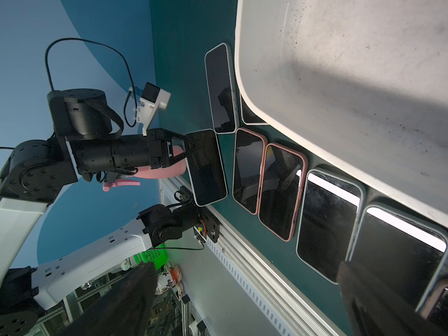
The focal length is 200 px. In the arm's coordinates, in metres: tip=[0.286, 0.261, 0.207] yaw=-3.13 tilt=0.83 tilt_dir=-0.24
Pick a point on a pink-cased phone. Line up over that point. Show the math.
Pink-cased phone: at (299, 155)
Where the gripper would land: (369, 179)
Offset right in the image ≈ -0.087 m
Offset up in the image ≈ 0.013 m
Image right, in the arm's axes = (cos(yaw), sin(yaw)) = (cos(-3.13), sin(-3.13)) = (-1.000, -0.012)
Image up, in the arm's axes = (-sin(yaw), cos(yaw)) = (0.012, -1.000)
Move = offset right × image right + offset up × image up = -0.087 × (-1.000, -0.012) + 0.013 × (0.012, -1.000) = (0.087, -0.012) m
New position = tip + move = (0.286, 0.261) + (0.087, -0.012) = (0.373, 0.249) m
Length of the move = √(0.087² + (-0.012)²) = 0.088 m
Lined up to begin with (within 0.02 m)? 0.088 ≥ 0.02, so no
